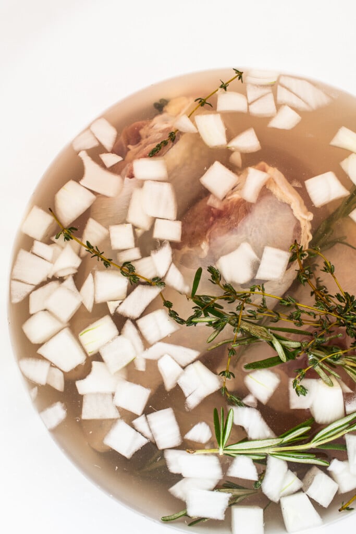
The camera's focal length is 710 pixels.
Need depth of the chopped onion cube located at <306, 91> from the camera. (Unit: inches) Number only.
14.4
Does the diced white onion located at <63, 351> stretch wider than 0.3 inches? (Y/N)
Y
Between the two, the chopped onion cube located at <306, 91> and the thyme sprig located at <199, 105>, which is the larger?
thyme sprig
